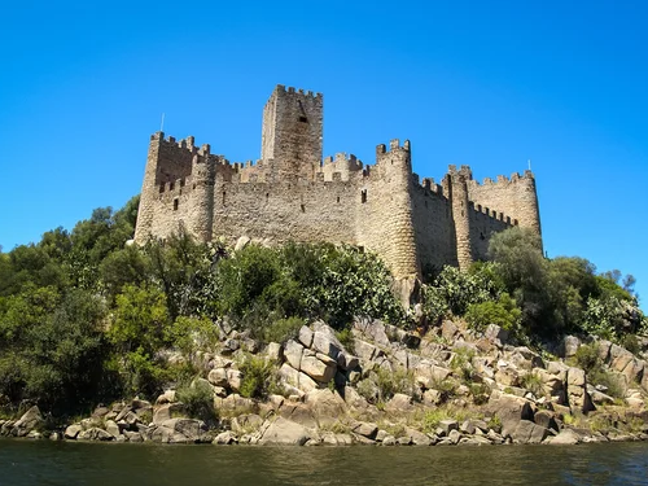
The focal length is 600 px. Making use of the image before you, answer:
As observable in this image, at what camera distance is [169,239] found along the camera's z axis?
38302mm

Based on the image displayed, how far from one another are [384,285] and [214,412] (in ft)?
45.1

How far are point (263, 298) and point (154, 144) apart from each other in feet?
64.3

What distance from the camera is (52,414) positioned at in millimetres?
29422

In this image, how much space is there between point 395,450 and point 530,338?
1955 cm

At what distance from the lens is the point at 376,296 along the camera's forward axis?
1421 inches

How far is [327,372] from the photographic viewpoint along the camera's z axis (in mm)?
29312

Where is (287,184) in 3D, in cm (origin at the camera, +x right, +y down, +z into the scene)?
(-269, -425, 4403)

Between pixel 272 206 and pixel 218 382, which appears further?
pixel 272 206

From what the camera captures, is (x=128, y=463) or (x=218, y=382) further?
(x=218, y=382)

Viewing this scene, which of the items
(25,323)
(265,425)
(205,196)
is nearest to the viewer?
(265,425)

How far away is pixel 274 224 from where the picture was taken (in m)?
42.9

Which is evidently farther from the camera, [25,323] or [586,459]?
[25,323]

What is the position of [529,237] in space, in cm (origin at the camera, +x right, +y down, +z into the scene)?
(1584, -40, 4602)

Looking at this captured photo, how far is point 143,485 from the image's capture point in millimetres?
16531

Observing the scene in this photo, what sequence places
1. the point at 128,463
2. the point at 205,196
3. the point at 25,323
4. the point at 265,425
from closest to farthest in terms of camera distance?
1. the point at 128,463
2. the point at 265,425
3. the point at 25,323
4. the point at 205,196

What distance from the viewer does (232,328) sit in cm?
3389

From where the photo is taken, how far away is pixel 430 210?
4415 centimetres

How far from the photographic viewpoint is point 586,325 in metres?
42.8

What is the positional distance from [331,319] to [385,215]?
9.49 metres

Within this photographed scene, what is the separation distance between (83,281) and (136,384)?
41.2 ft

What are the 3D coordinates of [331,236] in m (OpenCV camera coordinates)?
(0.52, -0.46, 43.16)

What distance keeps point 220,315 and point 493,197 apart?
31.2 meters
